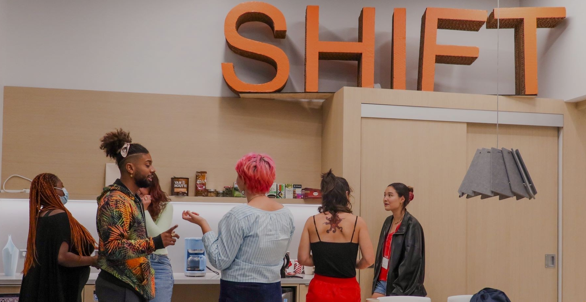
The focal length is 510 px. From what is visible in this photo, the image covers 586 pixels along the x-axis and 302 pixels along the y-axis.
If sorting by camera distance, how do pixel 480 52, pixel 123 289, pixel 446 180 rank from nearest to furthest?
pixel 123 289, pixel 446 180, pixel 480 52

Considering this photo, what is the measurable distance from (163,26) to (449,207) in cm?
320

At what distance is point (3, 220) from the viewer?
15.0 ft

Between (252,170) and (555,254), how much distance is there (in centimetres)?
362

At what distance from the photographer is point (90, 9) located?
192 inches

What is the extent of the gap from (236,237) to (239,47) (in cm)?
275

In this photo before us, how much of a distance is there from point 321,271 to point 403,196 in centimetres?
127

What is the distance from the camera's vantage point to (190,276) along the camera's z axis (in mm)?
4449

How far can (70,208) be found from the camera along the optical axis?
4719 mm

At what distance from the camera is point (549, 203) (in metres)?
4.82

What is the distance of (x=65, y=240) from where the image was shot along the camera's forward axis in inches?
117

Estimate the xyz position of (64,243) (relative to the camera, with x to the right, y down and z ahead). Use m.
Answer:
(-1.33, 0.54, 2.95)

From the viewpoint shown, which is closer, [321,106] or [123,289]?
[123,289]

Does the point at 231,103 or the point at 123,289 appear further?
the point at 231,103

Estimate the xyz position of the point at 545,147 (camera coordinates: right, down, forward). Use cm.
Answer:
(241, -3, 486)

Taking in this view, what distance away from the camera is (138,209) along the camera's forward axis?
2.54 metres

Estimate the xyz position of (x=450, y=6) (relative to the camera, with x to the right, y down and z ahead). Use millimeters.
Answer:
(1711, -1568, 5535)

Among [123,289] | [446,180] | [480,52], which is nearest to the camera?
[123,289]

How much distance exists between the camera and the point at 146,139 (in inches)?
189

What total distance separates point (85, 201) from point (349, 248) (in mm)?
2700

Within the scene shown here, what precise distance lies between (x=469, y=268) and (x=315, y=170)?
1.69 meters

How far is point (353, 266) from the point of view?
3.17 meters

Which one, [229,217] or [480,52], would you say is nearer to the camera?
[229,217]
